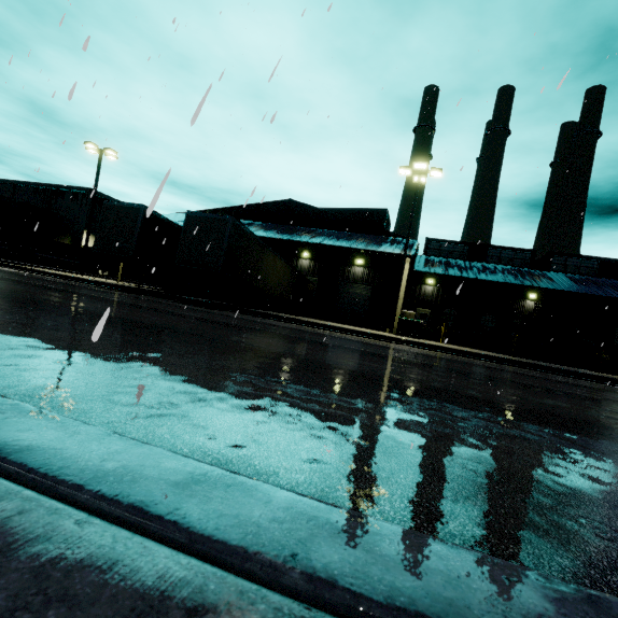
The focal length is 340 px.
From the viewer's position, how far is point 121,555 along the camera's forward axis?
2.21ft

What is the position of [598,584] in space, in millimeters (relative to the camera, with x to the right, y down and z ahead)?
(1072, 1020, 1197)

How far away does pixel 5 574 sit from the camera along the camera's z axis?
0.60 m

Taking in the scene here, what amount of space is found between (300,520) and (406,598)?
0.29 meters

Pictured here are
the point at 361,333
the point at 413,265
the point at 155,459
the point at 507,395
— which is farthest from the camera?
the point at 413,265

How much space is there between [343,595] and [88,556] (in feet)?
1.62

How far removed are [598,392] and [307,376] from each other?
30.7ft

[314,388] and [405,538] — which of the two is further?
[314,388]

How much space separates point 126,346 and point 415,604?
4259 millimetres

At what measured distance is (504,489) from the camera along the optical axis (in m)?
1.89

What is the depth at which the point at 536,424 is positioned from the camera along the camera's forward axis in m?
3.71

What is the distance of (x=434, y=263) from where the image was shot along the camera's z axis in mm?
31738

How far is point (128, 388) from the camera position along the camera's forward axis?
2.59 metres

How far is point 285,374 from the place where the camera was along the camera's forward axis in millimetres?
4133

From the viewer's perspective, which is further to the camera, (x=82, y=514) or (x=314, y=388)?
(x=314, y=388)

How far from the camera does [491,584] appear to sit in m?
0.71

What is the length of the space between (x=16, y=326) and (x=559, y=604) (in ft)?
17.5

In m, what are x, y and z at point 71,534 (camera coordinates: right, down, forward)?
(-0.49, 0.47, 0.71)

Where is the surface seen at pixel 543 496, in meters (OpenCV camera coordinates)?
(1.33, 1.07, 1.87)

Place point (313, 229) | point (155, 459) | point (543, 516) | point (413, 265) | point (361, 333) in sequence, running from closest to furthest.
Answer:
point (155, 459) < point (543, 516) < point (361, 333) < point (413, 265) < point (313, 229)

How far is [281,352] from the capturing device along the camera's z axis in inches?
234

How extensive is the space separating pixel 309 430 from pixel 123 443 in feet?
4.69

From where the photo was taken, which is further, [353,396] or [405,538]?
[353,396]
